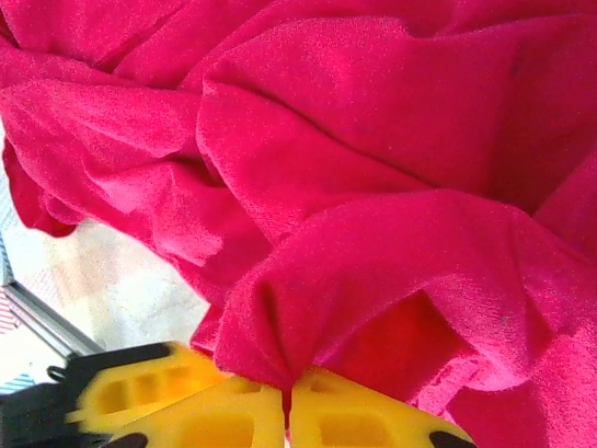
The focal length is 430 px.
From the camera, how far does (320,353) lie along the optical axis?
0.088m

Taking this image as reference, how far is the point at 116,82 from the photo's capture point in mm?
254

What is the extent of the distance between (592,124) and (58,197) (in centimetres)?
34.8

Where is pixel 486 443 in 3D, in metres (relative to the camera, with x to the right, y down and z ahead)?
(0.064, 0.075, 0.149)

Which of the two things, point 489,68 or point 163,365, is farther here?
point 163,365

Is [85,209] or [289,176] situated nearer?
[289,176]

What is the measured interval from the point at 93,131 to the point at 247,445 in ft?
0.856

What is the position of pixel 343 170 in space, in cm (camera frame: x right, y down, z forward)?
(1.5, -1.8, 14.9)

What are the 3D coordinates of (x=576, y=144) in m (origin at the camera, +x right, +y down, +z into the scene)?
(0.088, -0.025, 0.139)

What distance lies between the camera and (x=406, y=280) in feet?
0.327

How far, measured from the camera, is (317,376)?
0.082m

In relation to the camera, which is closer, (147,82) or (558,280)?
(558,280)

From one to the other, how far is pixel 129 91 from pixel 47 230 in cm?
23.3

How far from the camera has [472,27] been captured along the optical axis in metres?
0.135

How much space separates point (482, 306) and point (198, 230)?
0.146 metres

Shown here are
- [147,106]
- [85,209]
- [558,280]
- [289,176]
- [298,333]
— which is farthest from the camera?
[85,209]

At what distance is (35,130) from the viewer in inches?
12.98

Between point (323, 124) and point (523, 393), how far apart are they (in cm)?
11.4

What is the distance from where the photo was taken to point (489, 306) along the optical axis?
0.112m

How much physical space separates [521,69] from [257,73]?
0.290ft

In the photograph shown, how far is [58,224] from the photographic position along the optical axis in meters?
0.399

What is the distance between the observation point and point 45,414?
6.00 inches

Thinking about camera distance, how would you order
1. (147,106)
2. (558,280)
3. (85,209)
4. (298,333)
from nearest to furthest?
1. (298,333)
2. (558,280)
3. (147,106)
4. (85,209)
